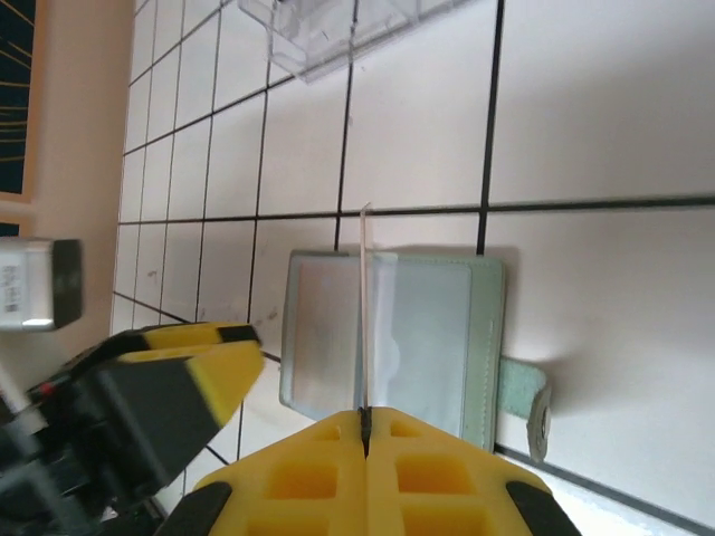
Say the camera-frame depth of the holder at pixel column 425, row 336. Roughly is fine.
0.20 metres
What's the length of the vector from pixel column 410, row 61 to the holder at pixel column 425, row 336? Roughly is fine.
0.14 metres
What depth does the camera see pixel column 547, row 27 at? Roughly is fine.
0.17 metres
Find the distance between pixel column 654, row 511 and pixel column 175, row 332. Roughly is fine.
0.23 metres
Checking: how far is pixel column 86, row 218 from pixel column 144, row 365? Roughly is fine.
0.58 metres
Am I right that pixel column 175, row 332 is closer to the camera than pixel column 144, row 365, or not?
no
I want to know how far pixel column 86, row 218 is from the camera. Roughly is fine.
0.65 metres
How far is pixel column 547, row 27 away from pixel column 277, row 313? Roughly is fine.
0.23 metres
